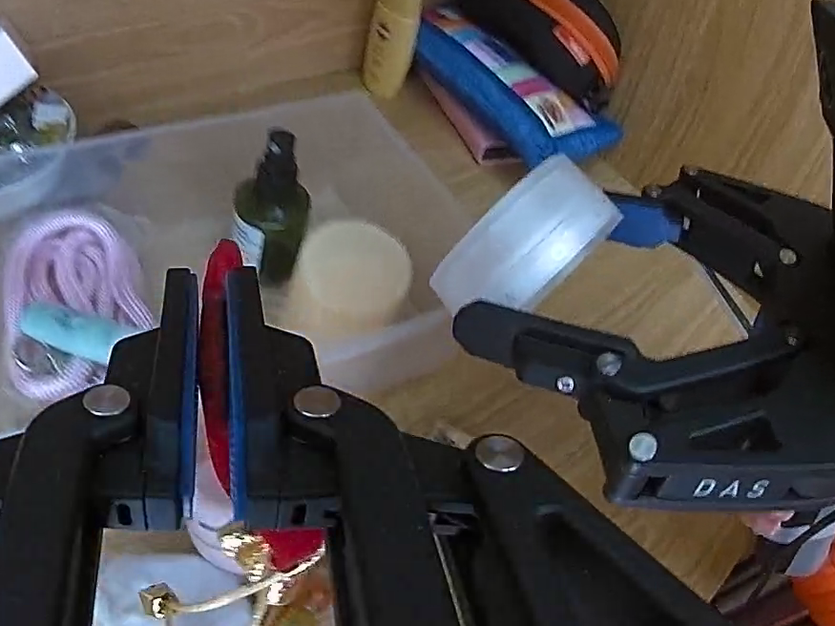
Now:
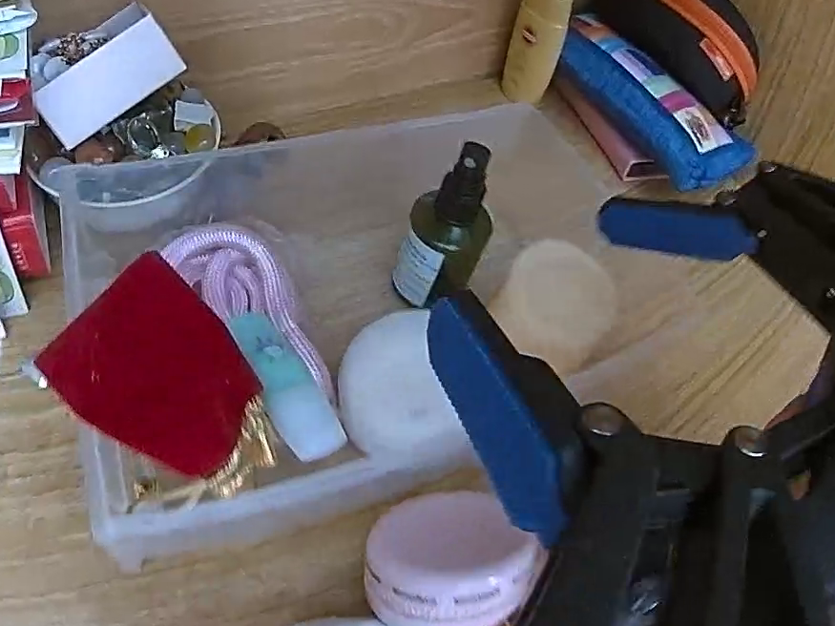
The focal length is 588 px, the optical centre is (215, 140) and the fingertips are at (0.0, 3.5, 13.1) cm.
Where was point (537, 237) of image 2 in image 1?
[343, 217]
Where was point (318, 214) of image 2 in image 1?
[161, 198]
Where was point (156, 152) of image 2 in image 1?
[13, 147]
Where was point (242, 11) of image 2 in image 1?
[100, 20]
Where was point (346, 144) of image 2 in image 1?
[183, 135]
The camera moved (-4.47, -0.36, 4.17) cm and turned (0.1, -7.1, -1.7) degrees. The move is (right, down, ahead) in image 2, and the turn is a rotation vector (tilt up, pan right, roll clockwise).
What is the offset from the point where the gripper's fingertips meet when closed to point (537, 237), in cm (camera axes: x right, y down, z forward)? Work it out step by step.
Same point in image 1: (343, 217)
Lens distortion: too large to triangulate
Depth ~ 30.4 cm
Right of the camera ~ 18.9 cm
Down from the camera ~ 5.7 cm
Offset = (right, down, depth) - fingertips = (18.9, 5.7, 30.4) - (0.0, 3.5, 13.1) = (18.9, 2.2, 17.3) cm
Is that point where the fingertips would close? no
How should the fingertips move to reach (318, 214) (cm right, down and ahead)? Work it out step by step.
Same point in image 1: (161, 198)
Lens distortion: small
Without the rotation = (161, 198) rotated by (-0.1, 7.1, 1.7) degrees = (232, 198)
Disparity in x = 232 - 318 = -86 px
Pixels from centre = 232 - 215 = 17 px
Depth = (focal length * move right - pixels from centre * move ahead) / disparity = (588 * (-4.47) - 17 * 4.17) / (-86) = (-2628.36 - 70.89) / (-86) = -2699.25 / (-86) = 31.4 cm
Right of the camera = (x - centre x) * depth / focal length = (318 - 215) * 31.4 / 588 = 5.5 cm
Down from the camera = (y - centre y) * depth / focal length = (214 - 140) * 31.4 / 588 = 4.0 cm
Offset = (right, down, depth) - fingertips = (5.5, 4.0, 31.4) - (0.0, 3.5, 13.1) = (5.5, 0.5, 18.3) cm
Is that point where the fingertips would close? no
